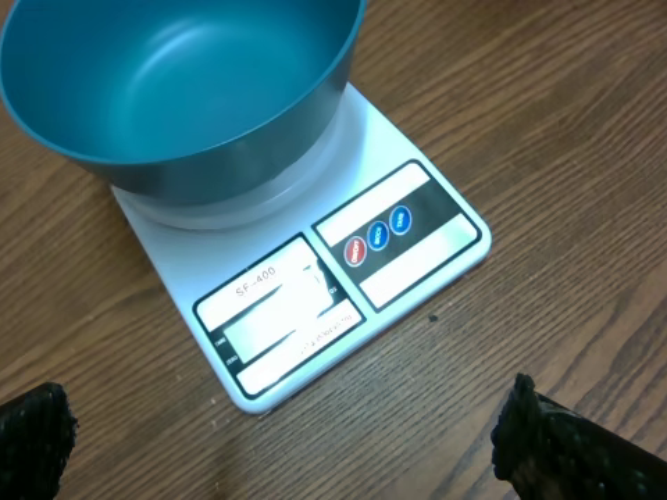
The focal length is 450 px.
Along the approach direction, how far must the gripper still advance to reach the white scale located at x=296, y=264? Measure in centimeters. Round it. Just the number. -> 13
